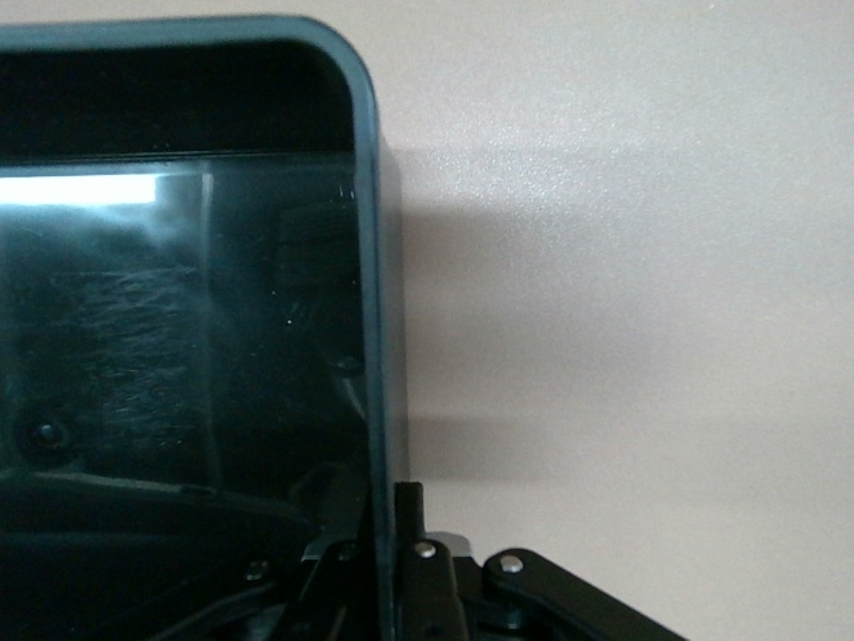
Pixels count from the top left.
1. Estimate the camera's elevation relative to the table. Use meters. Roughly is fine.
0.20
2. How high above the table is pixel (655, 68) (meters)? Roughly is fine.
0.00
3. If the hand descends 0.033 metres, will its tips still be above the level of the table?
Yes.
